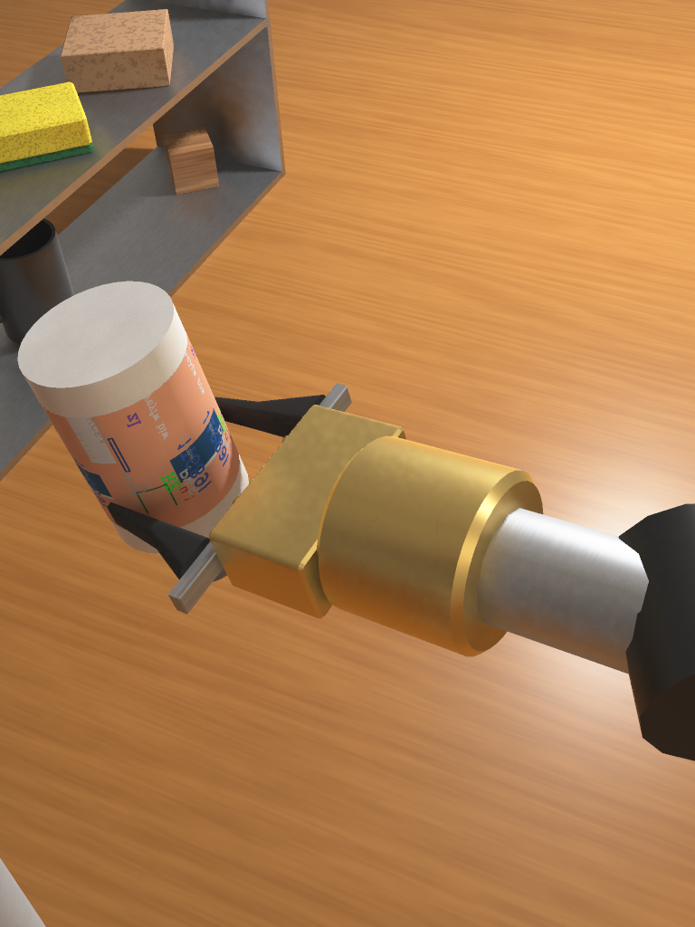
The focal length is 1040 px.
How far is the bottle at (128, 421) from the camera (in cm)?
39.8
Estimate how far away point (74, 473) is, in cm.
80.5
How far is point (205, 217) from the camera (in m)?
1.038
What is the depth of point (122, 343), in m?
0.384
